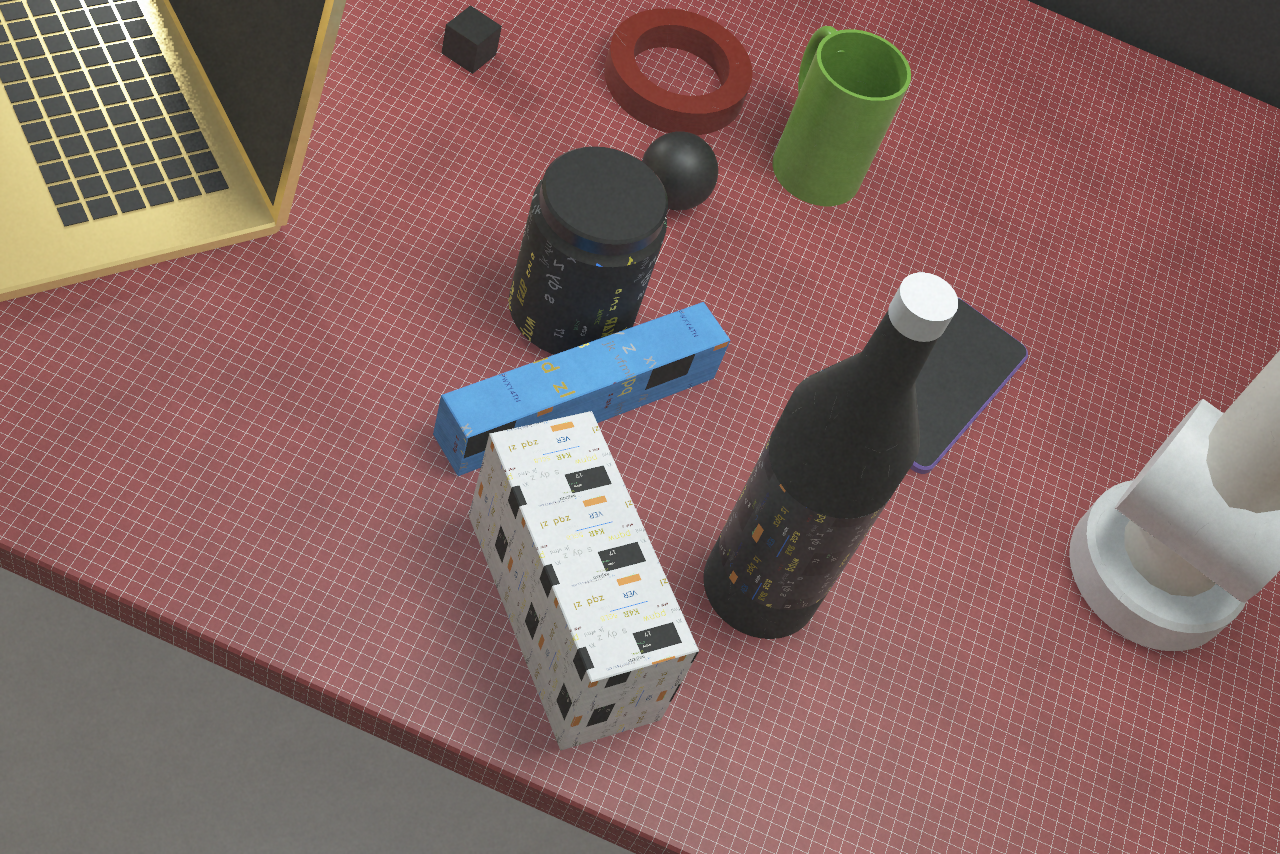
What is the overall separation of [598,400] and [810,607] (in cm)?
19.2

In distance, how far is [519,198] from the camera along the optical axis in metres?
1.184

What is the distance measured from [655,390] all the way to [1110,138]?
51.0 centimetres

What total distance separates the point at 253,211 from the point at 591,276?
0.248 metres

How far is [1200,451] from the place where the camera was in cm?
100.1

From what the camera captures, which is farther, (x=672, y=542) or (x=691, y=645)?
(x=672, y=542)

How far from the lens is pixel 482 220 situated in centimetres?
116.5

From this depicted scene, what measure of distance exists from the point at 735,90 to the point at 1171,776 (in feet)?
1.935

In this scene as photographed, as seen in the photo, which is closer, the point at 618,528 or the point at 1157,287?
the point at 618,528

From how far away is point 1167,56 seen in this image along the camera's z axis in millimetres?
1448

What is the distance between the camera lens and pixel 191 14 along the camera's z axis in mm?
1157

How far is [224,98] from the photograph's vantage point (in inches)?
44.81

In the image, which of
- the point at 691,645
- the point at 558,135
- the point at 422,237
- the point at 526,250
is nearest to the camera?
the point at 691,645

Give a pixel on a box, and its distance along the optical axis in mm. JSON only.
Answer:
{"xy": [583, 382], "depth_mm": 1048}

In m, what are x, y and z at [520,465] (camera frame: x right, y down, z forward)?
(-0.069, 0.022, 0.944)

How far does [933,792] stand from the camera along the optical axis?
993 mm

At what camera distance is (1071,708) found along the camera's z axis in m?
1.047

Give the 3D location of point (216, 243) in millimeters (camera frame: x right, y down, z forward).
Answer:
(-282, -122, 1095)
